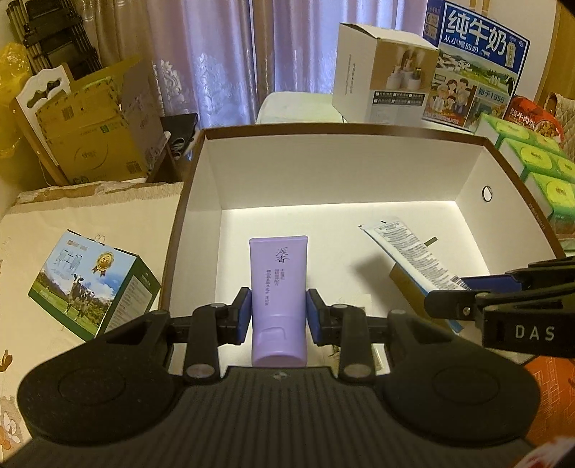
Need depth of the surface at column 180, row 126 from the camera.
1325 millimeters
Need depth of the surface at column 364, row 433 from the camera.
39 millimeters
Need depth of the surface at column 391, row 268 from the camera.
279 millimeters
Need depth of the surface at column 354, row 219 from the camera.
322 millimeters
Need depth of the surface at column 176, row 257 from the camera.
163 millimeters
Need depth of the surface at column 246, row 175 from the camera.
290 millimeters
